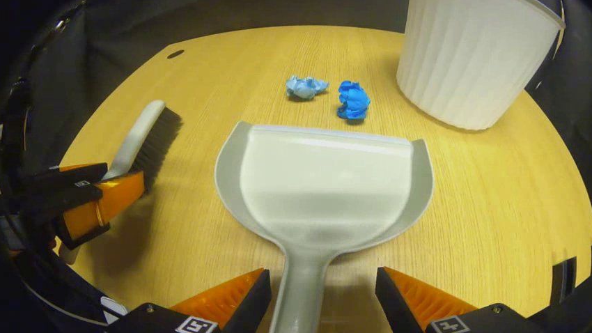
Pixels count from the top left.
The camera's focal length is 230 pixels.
point-to-point distance the garbage bin seen at (471, 49)–the surface at (183, 313) ... 32 cm
the deep blue paper ball seen at (352, 99) compared to the garbage bin seen at (471, 49), nearer ... the garbage bin
the surface at (383, 290) distance from viewpoint ... 11 cm
closer to camera (the dustpan seen at (324, 181) vs the pale blue paper ball seen at (305, 87)) ... the dustpan
